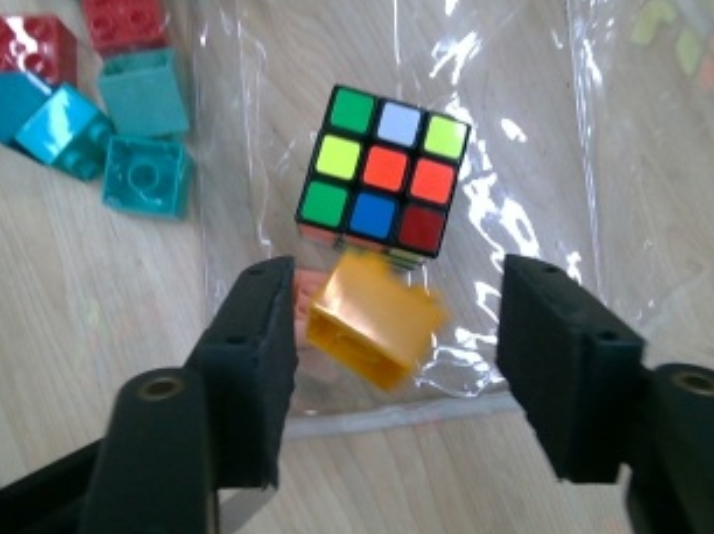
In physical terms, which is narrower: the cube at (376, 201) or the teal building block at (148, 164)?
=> The teal building block.
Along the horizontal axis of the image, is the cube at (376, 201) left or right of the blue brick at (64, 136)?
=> Right.
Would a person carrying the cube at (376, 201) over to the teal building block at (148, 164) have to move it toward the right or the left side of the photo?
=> Left.
